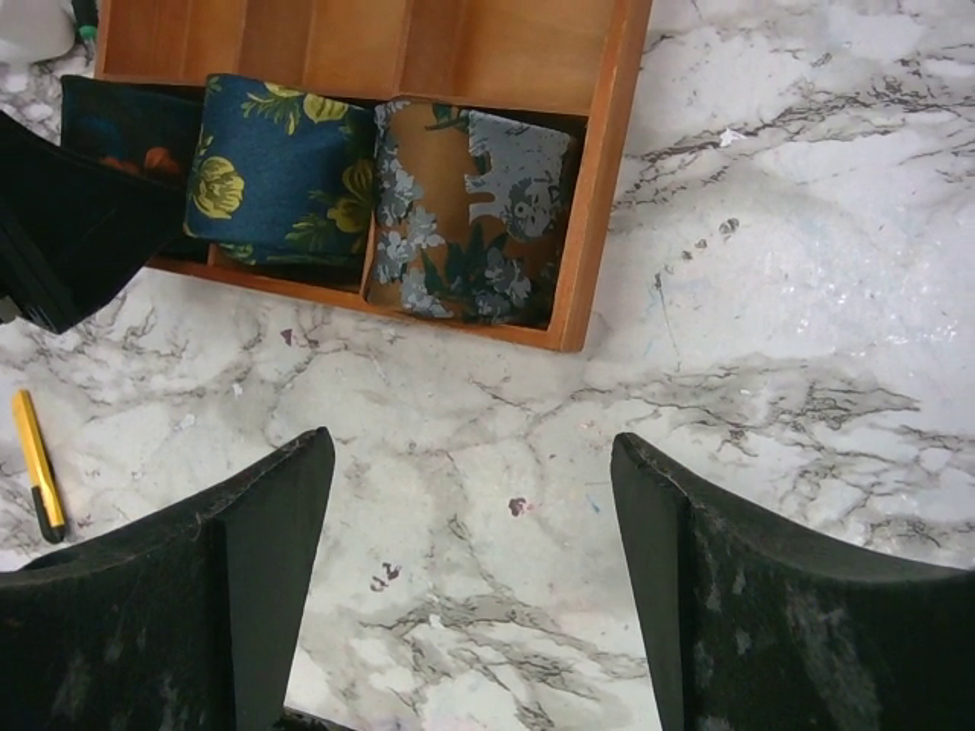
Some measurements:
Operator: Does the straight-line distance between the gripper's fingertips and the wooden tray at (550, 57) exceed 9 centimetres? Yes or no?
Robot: Yes.
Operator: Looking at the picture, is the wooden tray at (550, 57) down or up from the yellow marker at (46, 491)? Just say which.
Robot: up
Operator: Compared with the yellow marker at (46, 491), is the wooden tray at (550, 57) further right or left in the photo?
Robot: right
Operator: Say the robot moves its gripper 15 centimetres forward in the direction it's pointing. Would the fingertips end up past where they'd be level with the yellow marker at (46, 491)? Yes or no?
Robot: Yes.
